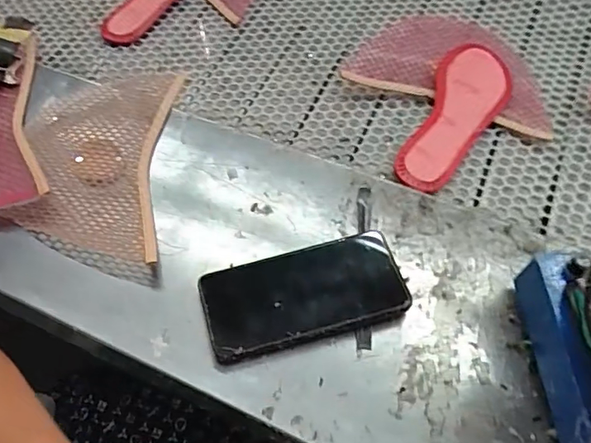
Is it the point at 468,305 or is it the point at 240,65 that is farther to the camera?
the point at 240,65

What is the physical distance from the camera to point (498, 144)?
57.1 centimetres

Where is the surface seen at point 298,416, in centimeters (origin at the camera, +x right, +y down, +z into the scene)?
(0.2, 14.8, 37.8)

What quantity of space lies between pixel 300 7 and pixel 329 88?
0.150 m

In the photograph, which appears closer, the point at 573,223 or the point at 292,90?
the point at 573,223

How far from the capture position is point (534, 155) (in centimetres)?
56.4

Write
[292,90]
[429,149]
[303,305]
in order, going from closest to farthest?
[303,305] < [429,149] < [292,90]

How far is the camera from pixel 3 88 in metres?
0.544

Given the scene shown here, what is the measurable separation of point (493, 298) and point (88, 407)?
39.5cm

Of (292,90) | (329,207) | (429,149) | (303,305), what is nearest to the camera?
(303,305)

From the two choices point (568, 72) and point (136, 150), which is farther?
point (568, 72)

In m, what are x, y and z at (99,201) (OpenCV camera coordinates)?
(-0.189, -0.019, 0.478)

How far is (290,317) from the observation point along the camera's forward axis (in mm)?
412

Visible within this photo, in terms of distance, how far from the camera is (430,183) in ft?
1.737

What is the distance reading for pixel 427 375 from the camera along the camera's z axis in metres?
0.402

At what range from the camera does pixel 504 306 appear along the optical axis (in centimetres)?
43.9

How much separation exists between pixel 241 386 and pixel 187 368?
46 mm

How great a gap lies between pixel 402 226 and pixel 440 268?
50 millimetres

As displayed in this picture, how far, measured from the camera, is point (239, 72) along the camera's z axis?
2.026 ft

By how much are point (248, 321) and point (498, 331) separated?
0.203 metres

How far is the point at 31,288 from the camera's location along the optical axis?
16.55 inches

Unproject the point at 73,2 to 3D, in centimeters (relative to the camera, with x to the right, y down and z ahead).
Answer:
(-29.5, -28.8, 67.0)

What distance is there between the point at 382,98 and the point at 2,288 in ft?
1.443
